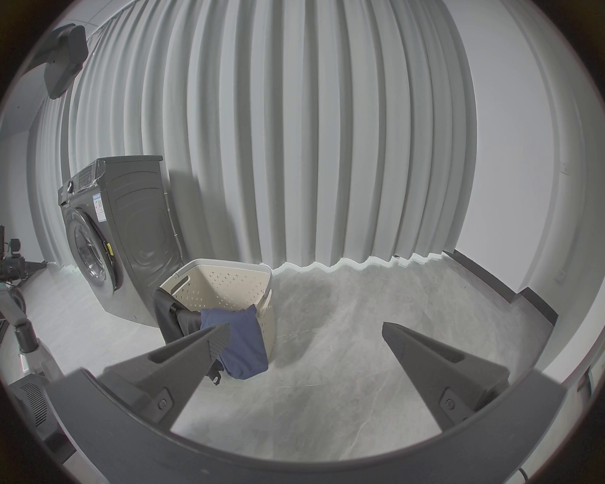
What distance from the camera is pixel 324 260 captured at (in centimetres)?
116.8

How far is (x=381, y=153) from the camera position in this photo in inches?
34.53

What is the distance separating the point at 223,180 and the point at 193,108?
0.489 meters

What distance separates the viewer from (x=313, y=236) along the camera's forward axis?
1.116 meters

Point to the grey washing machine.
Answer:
(125, 220)

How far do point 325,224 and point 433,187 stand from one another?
87.7 cm

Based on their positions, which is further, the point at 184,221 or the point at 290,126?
the point at 184,221

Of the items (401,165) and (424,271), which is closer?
(401,165)

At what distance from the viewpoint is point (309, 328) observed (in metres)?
0.721

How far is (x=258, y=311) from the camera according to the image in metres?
0.436

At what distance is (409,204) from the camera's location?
103.2cm

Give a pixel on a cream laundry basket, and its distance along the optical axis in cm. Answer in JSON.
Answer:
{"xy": [214, 277], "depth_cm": 64.7}

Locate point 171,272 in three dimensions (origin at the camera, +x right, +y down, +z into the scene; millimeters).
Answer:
(-738, 173, 767)

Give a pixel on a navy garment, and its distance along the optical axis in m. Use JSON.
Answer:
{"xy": [243, 343], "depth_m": 0.365}

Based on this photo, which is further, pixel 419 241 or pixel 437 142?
pixel 419 241

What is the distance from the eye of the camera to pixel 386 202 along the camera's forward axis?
1033 millimetres

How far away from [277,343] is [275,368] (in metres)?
0.120

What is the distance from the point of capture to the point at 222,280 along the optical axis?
649mm

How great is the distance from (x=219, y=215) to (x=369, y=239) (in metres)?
1.035

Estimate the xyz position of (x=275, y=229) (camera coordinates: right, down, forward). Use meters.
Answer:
(-0.170, -0.080, 1.040)
